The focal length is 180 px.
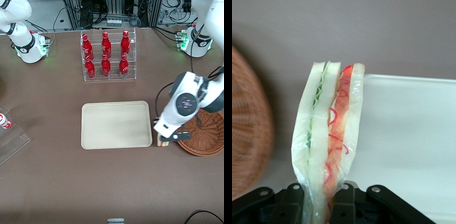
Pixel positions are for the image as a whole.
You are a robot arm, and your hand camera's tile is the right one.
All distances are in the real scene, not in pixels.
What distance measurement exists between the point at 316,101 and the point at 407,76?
0.603ft

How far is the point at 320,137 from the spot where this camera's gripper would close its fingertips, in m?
0.055

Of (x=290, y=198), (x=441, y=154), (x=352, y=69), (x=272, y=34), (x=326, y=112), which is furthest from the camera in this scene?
(x=441, y=154)

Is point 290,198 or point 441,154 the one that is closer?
point 290,198

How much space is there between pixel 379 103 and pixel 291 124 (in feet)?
0.474

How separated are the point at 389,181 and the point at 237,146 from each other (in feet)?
0.890

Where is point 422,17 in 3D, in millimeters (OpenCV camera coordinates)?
(106, -129, 252)

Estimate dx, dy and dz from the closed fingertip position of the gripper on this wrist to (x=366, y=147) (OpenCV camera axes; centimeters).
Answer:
(5.7, 0.6, 14.4)

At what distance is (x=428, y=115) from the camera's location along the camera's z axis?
291mm

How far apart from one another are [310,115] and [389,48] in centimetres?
18.6

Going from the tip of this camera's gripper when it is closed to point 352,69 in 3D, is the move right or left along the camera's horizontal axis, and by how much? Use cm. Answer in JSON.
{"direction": "right", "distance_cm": 2.7}

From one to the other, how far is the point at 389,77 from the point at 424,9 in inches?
3.89

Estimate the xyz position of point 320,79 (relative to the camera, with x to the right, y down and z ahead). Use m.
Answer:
(-0.020, -0.027, 0.153)

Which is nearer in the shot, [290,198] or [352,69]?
[290,198]

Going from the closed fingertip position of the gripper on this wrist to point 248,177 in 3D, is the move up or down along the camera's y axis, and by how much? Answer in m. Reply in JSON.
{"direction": "down", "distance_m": 0.046}

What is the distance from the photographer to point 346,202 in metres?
0.097

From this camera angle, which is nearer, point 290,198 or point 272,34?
point 290,198

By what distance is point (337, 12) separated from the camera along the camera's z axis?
0.817 ft

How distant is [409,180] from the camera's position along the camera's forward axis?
1.066ft

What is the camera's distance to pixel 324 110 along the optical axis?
0.434 feet

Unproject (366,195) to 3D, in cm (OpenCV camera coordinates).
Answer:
(1.4, 5.3, 11.4)

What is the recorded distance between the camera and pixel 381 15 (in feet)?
0.823

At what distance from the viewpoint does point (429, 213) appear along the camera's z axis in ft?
1.131

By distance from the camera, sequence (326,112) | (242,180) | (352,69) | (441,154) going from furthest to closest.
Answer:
1. (441,154)
2. (242,180)
3. (352,69)
4. (326,112)

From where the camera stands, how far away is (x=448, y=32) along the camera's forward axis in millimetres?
258

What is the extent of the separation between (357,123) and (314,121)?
32mm

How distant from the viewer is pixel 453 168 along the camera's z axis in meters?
0.318
